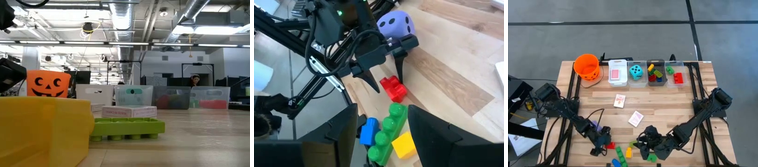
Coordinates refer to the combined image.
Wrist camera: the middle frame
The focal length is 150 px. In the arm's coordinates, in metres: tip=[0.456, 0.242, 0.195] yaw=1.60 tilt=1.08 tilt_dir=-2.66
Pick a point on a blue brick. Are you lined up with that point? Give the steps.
Blue brick: at (368, 131)
Spot straight below the gripper: (454, 146)
Gap right in the picture ~ -0.150 m
Gap up in the picture ~ 0.041 m
Picture right, in the arm's axes = (cos(yaw), sin(yaw)) = (cos(1.60), sin(1.60)) = (-0.029, 1.000)
Picture up, in the arm's axes = (-sin(yaw), cos(yaw)) = (-1.000, -0.029)
Move = gap right * picture right + gap up * picture up = -0.150 * (-0.029, 1.000) + 0.041 * (-1.000, -0.029) = (-0.037, -0.151) m
Goal = tip + move = (0.456, 0.242) + (-0.037, -0.151) = (0.419, 0.091) m
Length of the move = sqrt((-0.037)**2 + (-0.151)**2) = 0.155 m
Lined up (within 0.02 m)? 0.155 >= 0.02, so no
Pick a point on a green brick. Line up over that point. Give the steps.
Green brick: at (388, 127)
Spot straight below the gripper: (454, 146)
Gap right in the picture ~ -0.101 m
Gap up in the picture ~ 0.041 m
Picture right, in the arm's axes = (cos(yaw), sin(yaw)) = (cos(1.60), sin(1.60)) = (-0.029, 1.000)
Picture up, in the arm's axes = (-sin(yaw), cos(yaw)) = (-1.000, -0.029)
Move = gap right * picture right + gap up * picture up = -0.101 * (-0.029, 1.000) + 0.041 * (-1.000, -0.029) = (-0.038, -0.102) m
Goal = tip + move = (0.456, 0.242) + (-0.038, -0.102) = (0.418, 0.140) m
Length of the move = sqrt((-0.038)**2 + (-0.102)**2) = 0.109 m
Lined up before the move (within 0.02 m)? 0.109 >= 0.02, so no
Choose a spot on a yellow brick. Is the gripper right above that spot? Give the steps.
Yellow brick: at (403, 145)
Spot straight below the gripper: (454, 146)
Gap right in the picture ~ -0.076 m
Gap up in the picture ~ 0.007 m
Picture right, in the arm's axes = (cos(yaw), sin(yaw)) = (cos(1.60), sin(1.60)) = (-0.029, 1.000)
Picture up, in the arm's axes = (-sin(yaw), cos(yaw)) = (-1.000, -0.029)
Move = gap right * picture right + gap up * picture up = -0.076 * (-0.029, 1.000) + 0.007 * (-1.000, -0.029) = (-0.005, -0.076) m
Goal = tip + move = (0.456, 0.242) + (-0.005, -0.076) = (0.451, 0.166) m
Length of the move = sqrt((-0.005)**2 + (-0.076)**2) = 0.076 m
Lined up (within 0.02 m)? 0.076 >= 0.02, so no
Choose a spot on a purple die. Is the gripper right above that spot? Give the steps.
Purple die: at (395, 23)
Spot straight below the gripper: (454, 146)
Gap right in the picture ~ -0.029 m
Gap up in the picture ~ 0.239 m
Picture right, in the arm's axes = (cos(yaw), sin(yaw)) = (cos(1.60), sin(1.60)) = (-0.029, 1.000)
Picture up, in the arm's axes = (-sin(yaw), cos(yaw)) = (-1.000, -0.029)
Move = gap right * picture right + gap up * picture up = -0.029 * (-0.029, 1.000) + 0.239 * (-1.000, -0.029) = (-0.238, -0.036) m
Goal = tip + move = (0.456, 0.242) + (-0.238, -0.036) = (0.218, 0.206) m
Length of the move = sqrt((-0.238)**2 + (-0.036)**2) = 0.241 m
Lined up (within 0.02 m)? 0.241 >= 0.02, so no
